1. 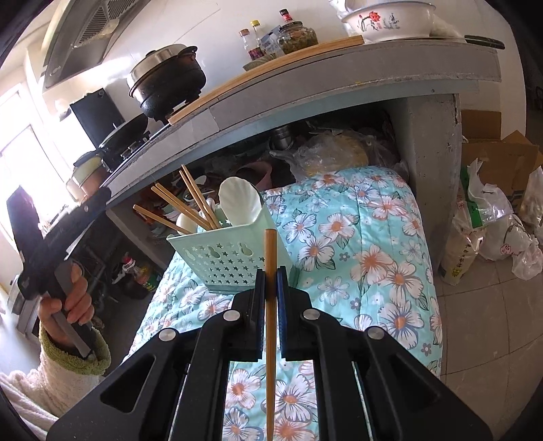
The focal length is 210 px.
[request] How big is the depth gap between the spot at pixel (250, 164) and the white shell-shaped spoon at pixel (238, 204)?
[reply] approximately 58.2 cm
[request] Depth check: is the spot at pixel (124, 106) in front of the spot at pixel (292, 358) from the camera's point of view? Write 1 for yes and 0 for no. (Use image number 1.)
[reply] 0
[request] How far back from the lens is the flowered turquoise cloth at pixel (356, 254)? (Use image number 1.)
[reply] approximately 30.4 cm
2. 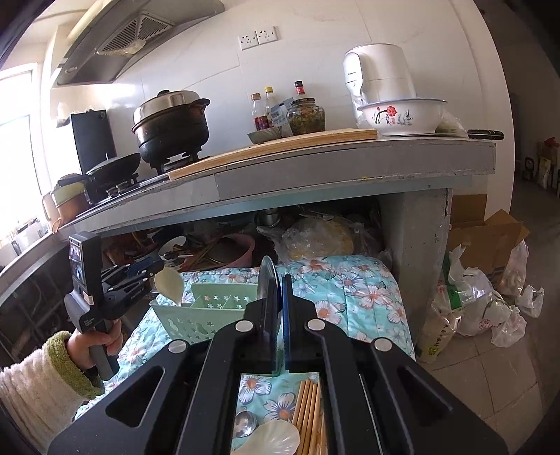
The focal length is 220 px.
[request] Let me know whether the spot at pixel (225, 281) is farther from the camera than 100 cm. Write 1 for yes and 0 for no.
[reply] 0
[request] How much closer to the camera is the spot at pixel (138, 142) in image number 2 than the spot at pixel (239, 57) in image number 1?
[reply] 9.7 cm
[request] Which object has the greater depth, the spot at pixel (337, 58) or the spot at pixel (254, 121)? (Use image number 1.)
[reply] the spot at pixel (254, 121)
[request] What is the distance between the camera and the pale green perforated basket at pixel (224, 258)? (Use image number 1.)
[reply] approximately 31.2 cm
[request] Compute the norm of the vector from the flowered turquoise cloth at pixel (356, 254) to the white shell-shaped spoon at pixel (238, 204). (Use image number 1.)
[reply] approximately 19.7 cm
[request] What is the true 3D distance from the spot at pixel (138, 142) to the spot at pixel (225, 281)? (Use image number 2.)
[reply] approximately 58.1 cm
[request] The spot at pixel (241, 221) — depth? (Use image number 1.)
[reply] approximately 29.9 cm
